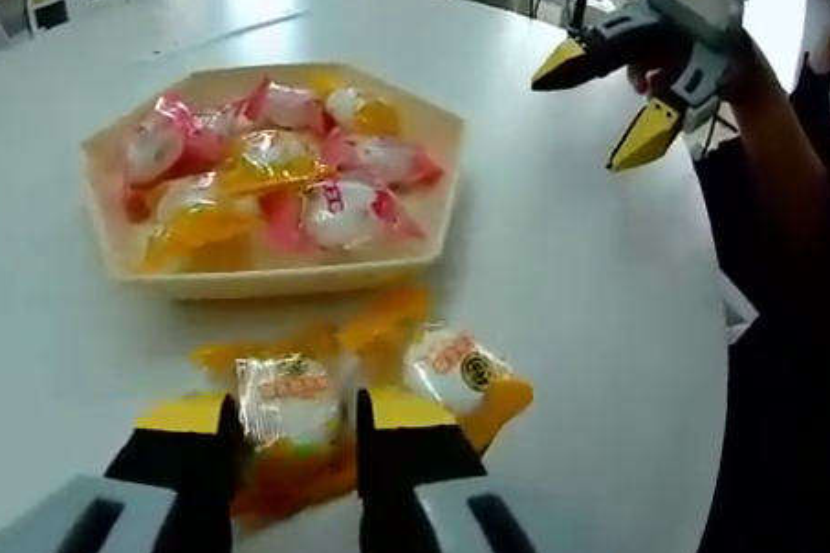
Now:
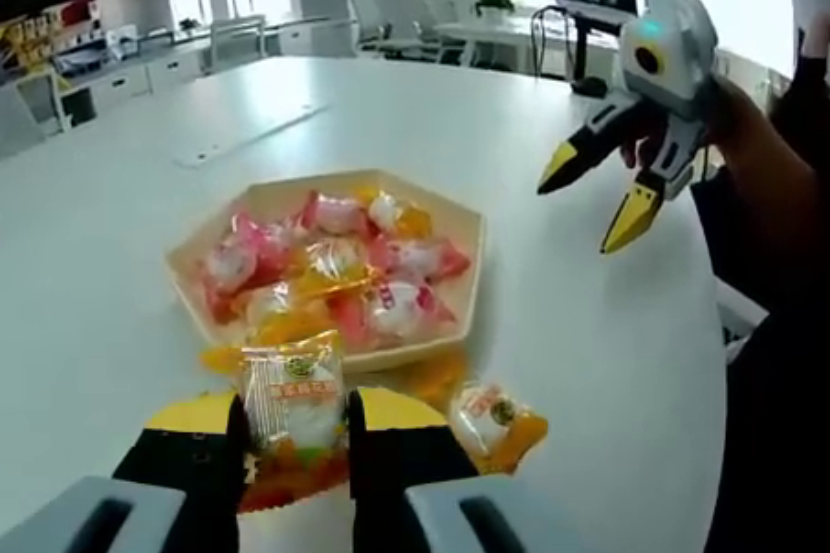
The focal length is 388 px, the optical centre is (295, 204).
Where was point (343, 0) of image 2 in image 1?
out of view
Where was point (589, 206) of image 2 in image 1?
[583, 143]
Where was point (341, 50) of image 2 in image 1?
out of view
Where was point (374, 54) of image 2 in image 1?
out of view
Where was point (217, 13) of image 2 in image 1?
out of view
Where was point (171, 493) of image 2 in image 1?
on the gripper
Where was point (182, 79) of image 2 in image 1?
out of view
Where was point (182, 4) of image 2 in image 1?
out of view
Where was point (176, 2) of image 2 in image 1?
out of view
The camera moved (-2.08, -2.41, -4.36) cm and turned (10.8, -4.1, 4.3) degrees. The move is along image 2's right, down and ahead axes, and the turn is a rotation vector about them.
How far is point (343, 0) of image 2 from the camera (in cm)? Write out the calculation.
Match in image 1: out of view, so can't triangulate
Depth by eye ≈ 374.2 cm
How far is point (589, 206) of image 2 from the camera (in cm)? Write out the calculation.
Match in image 1: (583, 143)
Lens distortion: too large to triangulate
Depth by eye ≈ 28.9 cm
